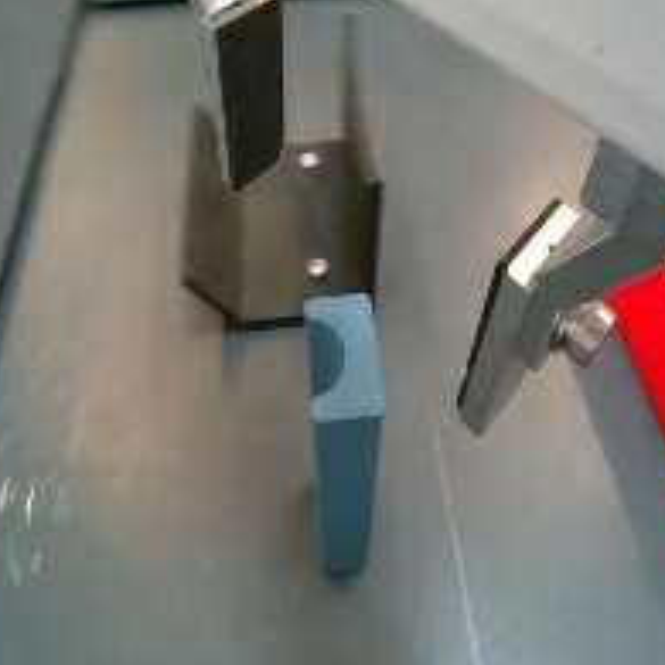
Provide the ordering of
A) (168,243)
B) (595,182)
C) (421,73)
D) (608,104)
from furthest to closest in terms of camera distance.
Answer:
(421,73), (168,243), (595,182), (608,104)

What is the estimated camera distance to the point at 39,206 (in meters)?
0.36

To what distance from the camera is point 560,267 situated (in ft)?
0.32

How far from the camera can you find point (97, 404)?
11.31 inches

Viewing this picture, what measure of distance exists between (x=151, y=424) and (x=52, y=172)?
189mm

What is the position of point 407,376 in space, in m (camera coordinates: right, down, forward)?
(0.041, 0.019, 0.296)

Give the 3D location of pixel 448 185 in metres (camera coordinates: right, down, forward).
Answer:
(0.079, -0.075, 0.373)

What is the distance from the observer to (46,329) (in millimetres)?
313

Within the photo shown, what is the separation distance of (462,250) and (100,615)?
25.5 cm

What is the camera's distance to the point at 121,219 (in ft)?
1.17

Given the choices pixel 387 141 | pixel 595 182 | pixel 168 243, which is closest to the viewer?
pixel 595 182

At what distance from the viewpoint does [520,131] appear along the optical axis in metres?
0.40

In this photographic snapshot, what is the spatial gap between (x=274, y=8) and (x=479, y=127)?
309 mm

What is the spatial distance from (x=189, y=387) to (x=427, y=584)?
0.15m

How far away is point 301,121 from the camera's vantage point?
0.41 meters

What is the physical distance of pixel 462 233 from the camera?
35.0 centimetres

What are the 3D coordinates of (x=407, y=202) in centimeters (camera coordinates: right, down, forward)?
(5.0, -6.5, 36.5)

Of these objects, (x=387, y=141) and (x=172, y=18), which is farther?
(x=172, y=18)

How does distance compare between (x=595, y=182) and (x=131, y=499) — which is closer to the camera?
(x=595, y=182)

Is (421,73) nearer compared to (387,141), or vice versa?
(387,141)

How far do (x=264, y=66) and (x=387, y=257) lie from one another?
21.7 centimetres

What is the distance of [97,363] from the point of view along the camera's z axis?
0.988ft

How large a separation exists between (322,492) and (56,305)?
0.21 m
